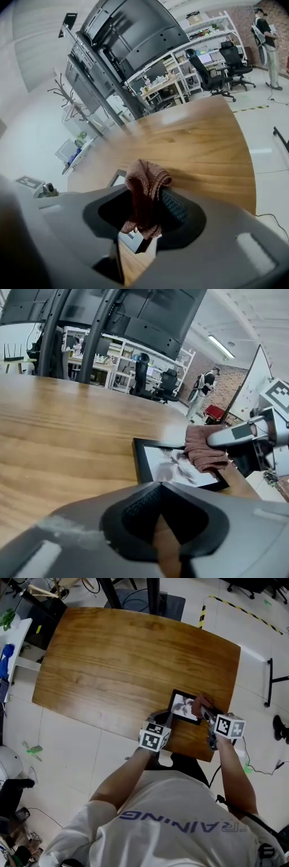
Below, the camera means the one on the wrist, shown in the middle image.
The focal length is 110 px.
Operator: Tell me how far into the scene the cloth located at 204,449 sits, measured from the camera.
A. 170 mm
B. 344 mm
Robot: A
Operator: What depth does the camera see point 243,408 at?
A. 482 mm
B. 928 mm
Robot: B
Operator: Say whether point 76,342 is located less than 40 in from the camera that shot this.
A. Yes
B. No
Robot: B
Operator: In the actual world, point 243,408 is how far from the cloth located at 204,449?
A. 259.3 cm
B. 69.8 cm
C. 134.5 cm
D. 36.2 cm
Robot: C
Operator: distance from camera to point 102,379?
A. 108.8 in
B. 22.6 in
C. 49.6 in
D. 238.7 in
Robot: A
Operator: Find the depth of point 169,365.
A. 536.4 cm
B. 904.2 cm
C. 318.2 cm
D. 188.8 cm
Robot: C
